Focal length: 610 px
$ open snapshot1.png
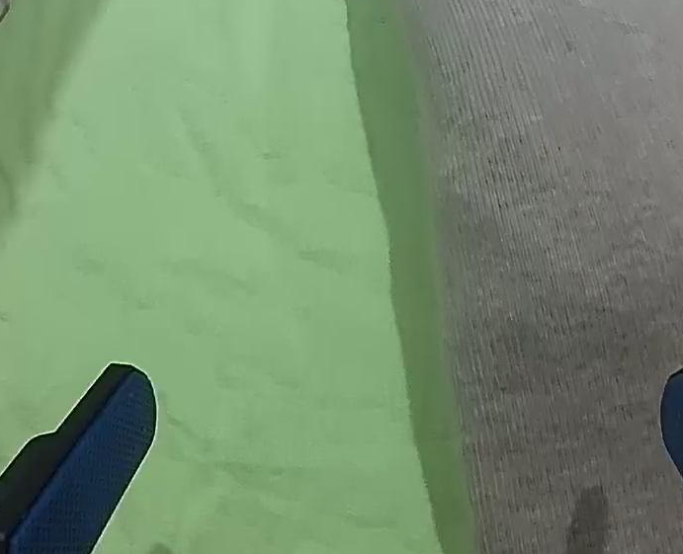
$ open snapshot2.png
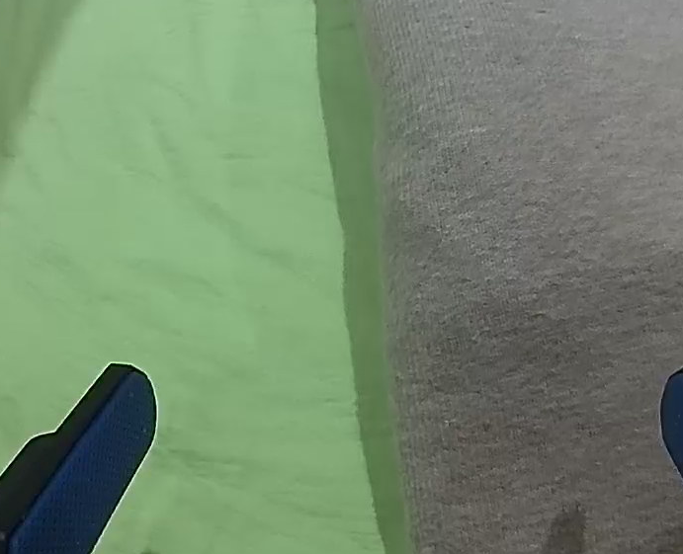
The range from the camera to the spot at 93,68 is thirty-one centimetres.
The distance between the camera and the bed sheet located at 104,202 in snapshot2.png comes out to twenty-six centimetres.
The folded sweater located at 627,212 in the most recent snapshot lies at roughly sixteen centimetres from the camera.
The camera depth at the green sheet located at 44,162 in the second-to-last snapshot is twenty-eight centimetres.
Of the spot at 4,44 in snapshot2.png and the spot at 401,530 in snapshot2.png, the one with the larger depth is the spot at 4,44 in snapshot2.png.
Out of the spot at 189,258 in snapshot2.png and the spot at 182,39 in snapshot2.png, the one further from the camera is the spot at 182,39 in snapshot2.png.
